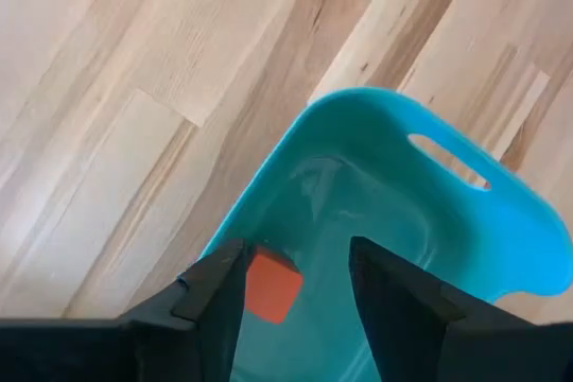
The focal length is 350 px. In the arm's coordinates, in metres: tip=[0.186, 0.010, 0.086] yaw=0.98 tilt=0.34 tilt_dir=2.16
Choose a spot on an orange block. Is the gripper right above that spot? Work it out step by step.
Orange block: pixel (271, 287)
Where the gripper would land: (268, 220)
Gap right in the picture ≈ -0.001 m
Gap up in the picture ≈ -0.032 m
Picture right, in the arm's axes = (cos(yaw), sin(yaw)) = (cos(0.98), sin(0.98)) = (0.557, 0.830)
Picture up, in the arm's axes = (-sin(yaw), cos(yaw)) = (-0.830, 0.557)
Move = gap right × picture right + gap up × picture up = -0.001 × (0.557, 0.830) + (-0.032) × (-0.830, 0.557) = (0.026, -0.019) m
Target = tip + move = (0.186, 0.010) + (0.026, -0.019) = (0.212, -0.009) m
Distance to move = √(0.026² + (-0.019)²) = 0.032 m
Lined up (within 0.02 m)? 0.032 ≥ 0.02, so no
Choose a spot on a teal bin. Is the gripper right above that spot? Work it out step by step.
Teal bin: pixel (440, 244)
Where the gripper would land: (268, 220)
Gap right in the picture ≈ 0.113 m
Gap up in the picture ≈ -0.017 m
Picture right, in the arm's axes = (cos(yaw), sin(yaw)) = (cos(0.98), sin(0.98)) = (0.557, 0.830)
Picture up, in the arm's axes = (-sin(yaw), cos(yaw)) = (-0.830, 0.557)
Move = gap right × picture right + gap up × picture up = 0.113 × (0.557, 0.830) + (-0.017) × (-0.830, 0.557) = (0.077, 0.084) m
Target = tip + move = (0.186, 0.010) + (0.077, 0.084) = (0.263, 0.094) m
Distance to move = √(0.077² + 0.084²) = 0.114 m
Lined up (within 0.02 m)? 0.114 ≥ 0.02, so no
